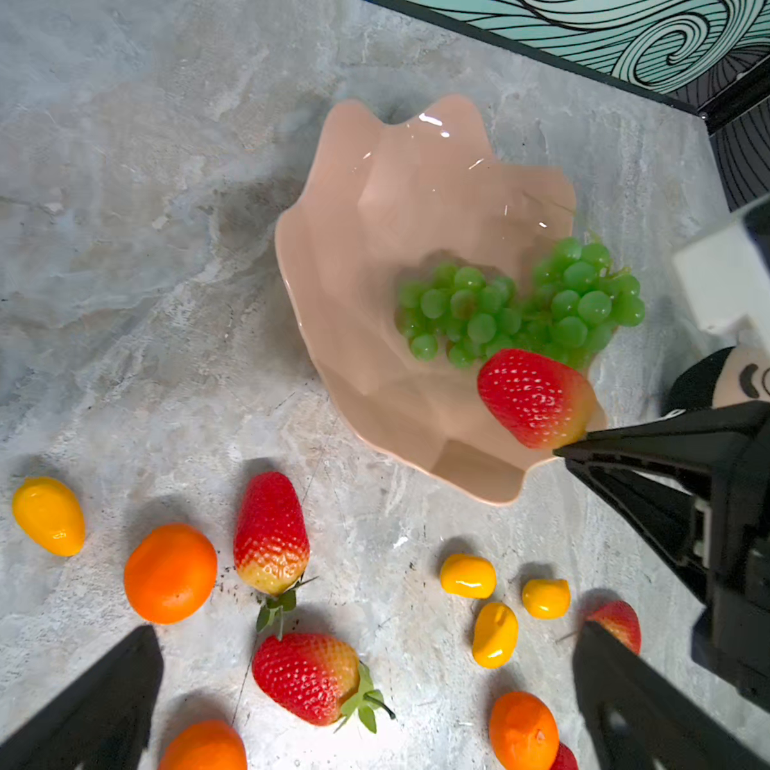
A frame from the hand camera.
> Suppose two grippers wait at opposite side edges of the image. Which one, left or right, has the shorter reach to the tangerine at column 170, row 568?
left
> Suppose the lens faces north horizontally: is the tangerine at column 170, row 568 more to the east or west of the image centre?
west
